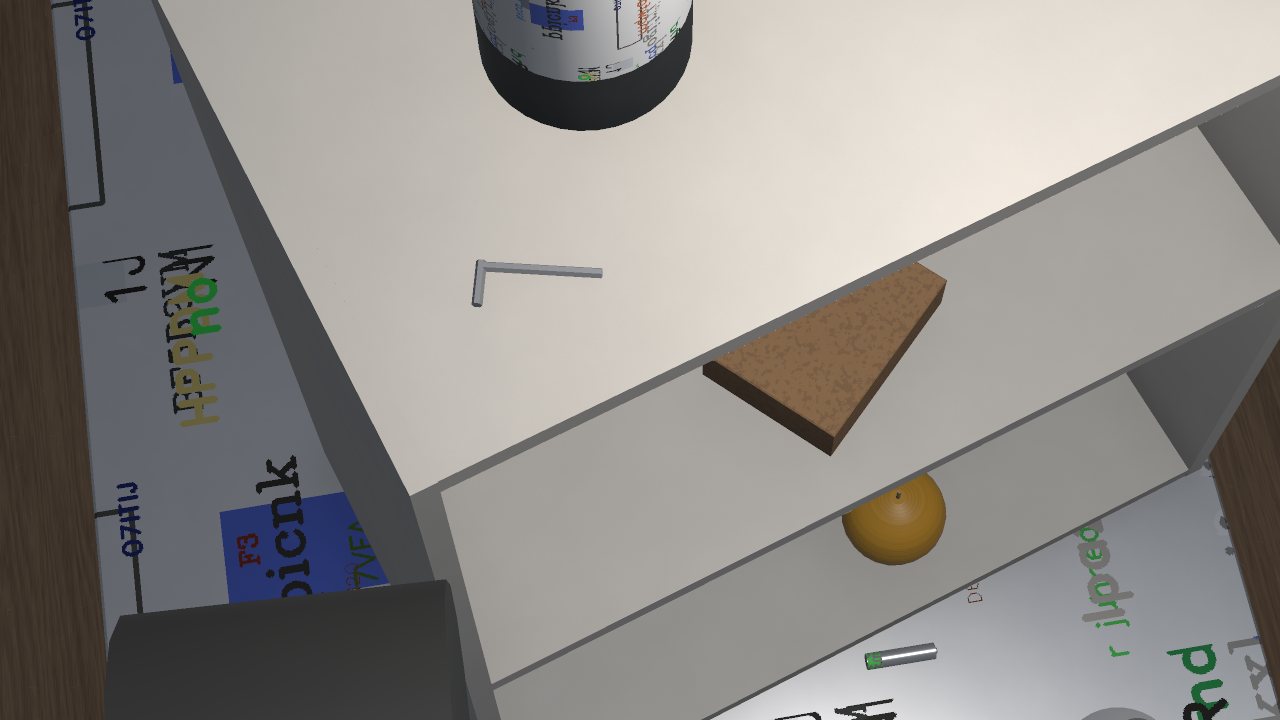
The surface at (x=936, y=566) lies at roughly 4.9 feet from the camera.
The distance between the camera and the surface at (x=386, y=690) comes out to 2.5 feet.
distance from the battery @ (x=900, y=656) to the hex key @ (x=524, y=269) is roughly 2.1 feet
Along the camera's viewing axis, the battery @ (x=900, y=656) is 4.8 feet out.
